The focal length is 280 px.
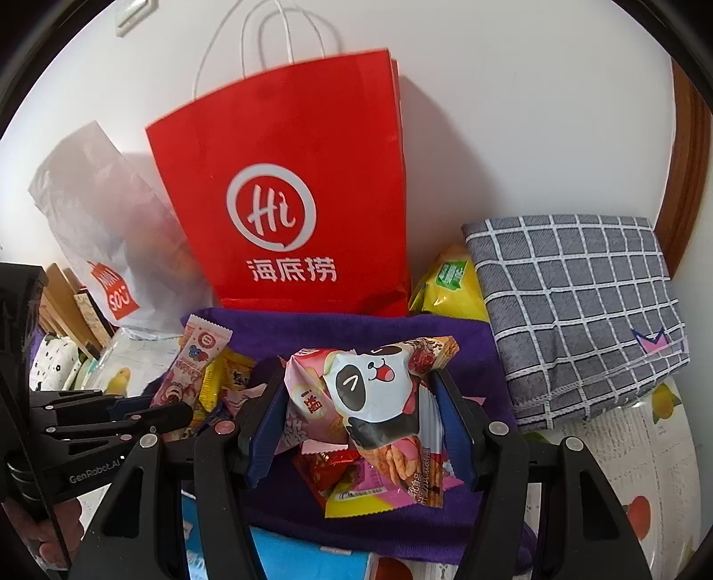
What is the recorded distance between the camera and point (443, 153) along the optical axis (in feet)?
0.87

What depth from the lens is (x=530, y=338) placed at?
213mm

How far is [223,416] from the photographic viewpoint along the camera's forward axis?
0.20m

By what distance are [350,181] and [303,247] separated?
0.07 metres

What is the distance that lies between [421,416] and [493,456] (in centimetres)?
3.4

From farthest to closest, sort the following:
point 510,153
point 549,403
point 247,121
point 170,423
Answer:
1. point 510,153
2. point 549,403
3. point 247,121
4. point 170,423

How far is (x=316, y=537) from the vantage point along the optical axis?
0.414 feet

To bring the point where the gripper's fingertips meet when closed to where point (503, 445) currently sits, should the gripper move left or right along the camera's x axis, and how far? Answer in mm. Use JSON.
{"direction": "right", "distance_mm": 39}

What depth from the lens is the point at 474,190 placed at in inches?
11.34

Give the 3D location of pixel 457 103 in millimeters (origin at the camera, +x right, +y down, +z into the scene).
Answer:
(102, -215, 224)

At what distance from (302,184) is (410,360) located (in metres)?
0.16

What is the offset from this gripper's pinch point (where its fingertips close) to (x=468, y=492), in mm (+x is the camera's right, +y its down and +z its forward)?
(77, 102, 26)

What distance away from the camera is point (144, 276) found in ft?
0.81

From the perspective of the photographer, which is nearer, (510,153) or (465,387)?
(465,387)

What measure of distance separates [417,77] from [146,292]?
392 millimetres

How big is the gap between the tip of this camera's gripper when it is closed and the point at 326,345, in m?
0.16

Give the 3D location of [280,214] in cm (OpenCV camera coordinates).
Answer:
(-6.9, -7.5, 21.4)

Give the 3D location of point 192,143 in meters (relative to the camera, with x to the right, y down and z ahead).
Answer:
(-0.144, -0.136, 0.170)

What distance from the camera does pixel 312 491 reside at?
7.06 inches

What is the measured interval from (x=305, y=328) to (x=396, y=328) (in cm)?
9.6

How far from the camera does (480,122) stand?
0.23m

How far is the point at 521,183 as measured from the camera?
269mm

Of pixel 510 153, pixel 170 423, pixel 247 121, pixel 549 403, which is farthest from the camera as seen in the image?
pixel 510 153

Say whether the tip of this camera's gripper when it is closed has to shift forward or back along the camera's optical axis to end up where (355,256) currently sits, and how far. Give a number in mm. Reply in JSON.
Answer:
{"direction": "forward", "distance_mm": 109}

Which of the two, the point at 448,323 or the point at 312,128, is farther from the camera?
the point at 448,323

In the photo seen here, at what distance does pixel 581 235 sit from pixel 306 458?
37.5 cm

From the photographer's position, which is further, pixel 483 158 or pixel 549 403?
pixel 483 158
